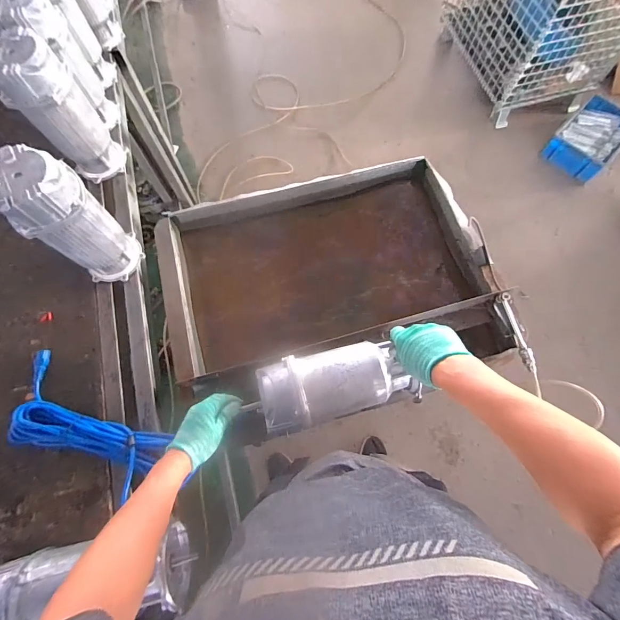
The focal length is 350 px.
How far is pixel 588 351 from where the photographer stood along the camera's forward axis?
5.546ft

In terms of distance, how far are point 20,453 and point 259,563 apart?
0.718 m

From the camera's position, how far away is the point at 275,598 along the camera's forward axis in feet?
0.820

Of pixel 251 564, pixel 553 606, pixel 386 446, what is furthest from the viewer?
pixel 386 446

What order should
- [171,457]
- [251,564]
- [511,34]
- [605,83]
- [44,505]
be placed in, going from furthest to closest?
[605,83], [511,34], [44,505], [171,457], [251,564]

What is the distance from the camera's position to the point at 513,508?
4.347 feet

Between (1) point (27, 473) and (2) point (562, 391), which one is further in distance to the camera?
(2) point (562, 391)

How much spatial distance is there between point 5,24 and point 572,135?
2.384 meters

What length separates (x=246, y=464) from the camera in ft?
4.563

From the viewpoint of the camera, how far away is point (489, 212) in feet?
6.346

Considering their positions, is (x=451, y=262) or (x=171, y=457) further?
(x=451, y=262)

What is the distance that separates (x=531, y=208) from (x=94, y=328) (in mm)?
2089

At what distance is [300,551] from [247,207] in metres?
0.821

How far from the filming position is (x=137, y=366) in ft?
2.543

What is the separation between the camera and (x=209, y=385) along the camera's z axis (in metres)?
0.754

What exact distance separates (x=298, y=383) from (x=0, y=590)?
546 mm

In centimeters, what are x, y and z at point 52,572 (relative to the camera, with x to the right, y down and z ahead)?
(-39.8, 40.5, 54.5)

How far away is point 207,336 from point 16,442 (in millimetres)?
446

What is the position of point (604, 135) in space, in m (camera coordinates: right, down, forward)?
(1.632, -0.966, 1.951)

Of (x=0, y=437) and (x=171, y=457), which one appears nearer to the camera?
(x=171, y=457)

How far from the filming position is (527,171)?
6.294 ft

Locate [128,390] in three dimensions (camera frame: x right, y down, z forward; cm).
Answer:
(-39.6, 17.6, 76.7)

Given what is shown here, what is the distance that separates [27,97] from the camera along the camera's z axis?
27.17 inches
